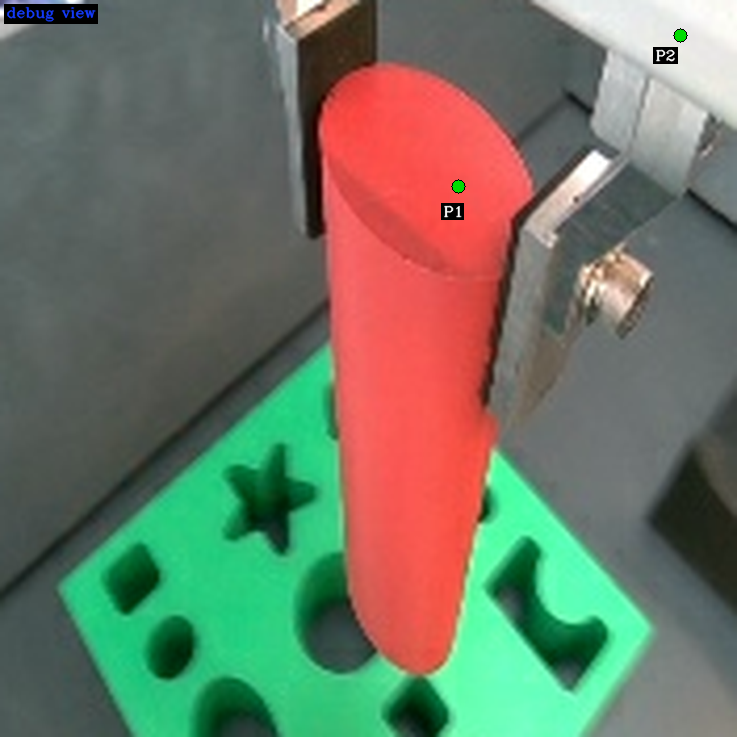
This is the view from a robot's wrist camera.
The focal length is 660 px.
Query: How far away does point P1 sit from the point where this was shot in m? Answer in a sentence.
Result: It's about 0.135 meters away.
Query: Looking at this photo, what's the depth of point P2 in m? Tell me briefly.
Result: Depth: 0.070 meters.
